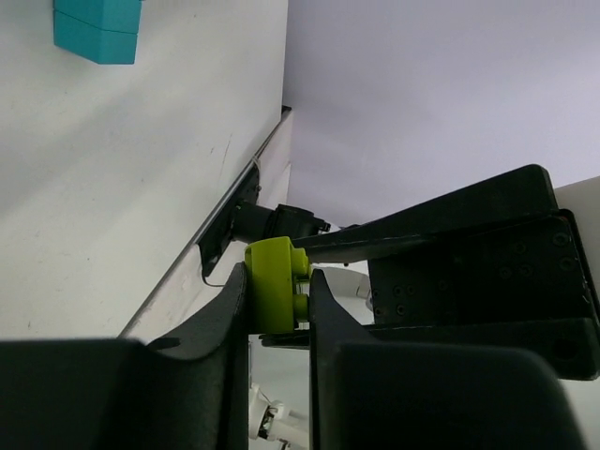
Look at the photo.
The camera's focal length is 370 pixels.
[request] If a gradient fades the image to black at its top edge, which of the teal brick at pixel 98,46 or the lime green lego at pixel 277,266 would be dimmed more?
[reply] the teal brick
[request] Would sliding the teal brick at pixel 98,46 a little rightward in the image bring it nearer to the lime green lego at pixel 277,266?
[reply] yes
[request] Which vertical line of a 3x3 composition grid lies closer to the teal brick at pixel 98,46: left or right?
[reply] left
